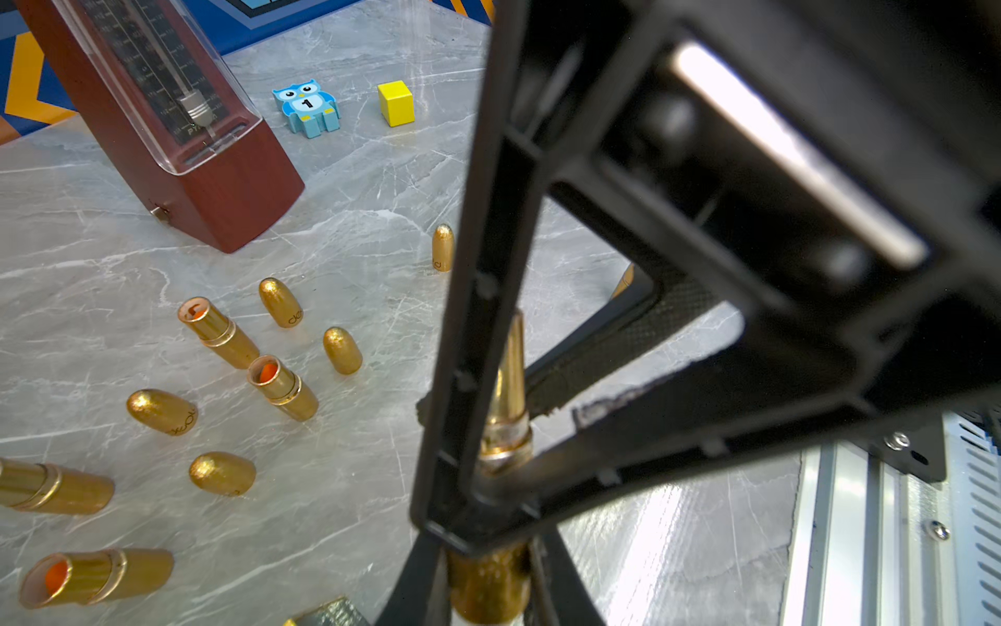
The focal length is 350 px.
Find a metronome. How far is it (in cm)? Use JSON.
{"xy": [175, 122], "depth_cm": 23.2}
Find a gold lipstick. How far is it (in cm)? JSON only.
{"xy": [276, 381], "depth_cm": 18.5}
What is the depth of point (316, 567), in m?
0.190
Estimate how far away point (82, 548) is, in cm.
18.6
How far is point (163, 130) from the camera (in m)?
0.229
